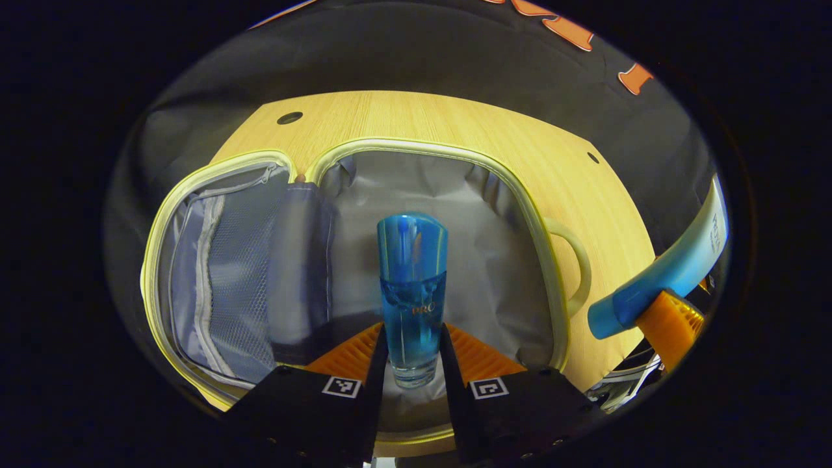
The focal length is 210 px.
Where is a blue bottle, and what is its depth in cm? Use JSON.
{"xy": [411, 233], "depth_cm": 9.8}
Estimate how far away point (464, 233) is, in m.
0.238
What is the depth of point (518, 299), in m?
0.185
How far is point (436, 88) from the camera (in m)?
0.399
